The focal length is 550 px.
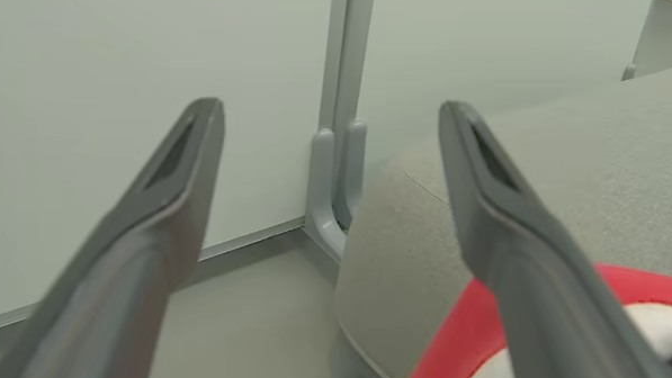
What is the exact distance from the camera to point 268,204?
0.83 m

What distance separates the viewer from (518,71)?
3.468 ft

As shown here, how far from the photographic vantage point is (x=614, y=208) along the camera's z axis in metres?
0.54

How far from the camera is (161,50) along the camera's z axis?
23.93 inches

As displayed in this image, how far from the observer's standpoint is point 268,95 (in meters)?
0.74

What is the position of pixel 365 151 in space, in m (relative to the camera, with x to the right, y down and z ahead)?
(0.048, -0.062, 0.903)

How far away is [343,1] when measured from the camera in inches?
29.21

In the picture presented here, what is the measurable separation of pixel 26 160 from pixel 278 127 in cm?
32.3

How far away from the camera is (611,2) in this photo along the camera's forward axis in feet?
3.79

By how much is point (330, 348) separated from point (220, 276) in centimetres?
20.7

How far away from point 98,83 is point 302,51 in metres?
0.27

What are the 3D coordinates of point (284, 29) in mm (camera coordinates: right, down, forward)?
(-67, -207, 698)

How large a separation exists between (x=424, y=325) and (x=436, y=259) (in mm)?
60

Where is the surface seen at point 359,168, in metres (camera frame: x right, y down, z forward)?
(0.038, -0.035, 0.902)

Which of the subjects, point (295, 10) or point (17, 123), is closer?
point (17, 123)

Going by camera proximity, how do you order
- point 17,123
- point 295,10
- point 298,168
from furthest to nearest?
1. point 298,168
2. point 295,10
3. point 17,123

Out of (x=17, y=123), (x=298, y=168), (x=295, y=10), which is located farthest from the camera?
(x=298, y=168)

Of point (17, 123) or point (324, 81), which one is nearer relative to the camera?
point (17, 123)

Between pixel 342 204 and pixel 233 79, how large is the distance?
0.31 metres

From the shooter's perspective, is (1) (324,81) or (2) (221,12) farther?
(1) (324,81)

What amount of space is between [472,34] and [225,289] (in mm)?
575

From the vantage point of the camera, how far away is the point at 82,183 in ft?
2.08

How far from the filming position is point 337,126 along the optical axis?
844mm
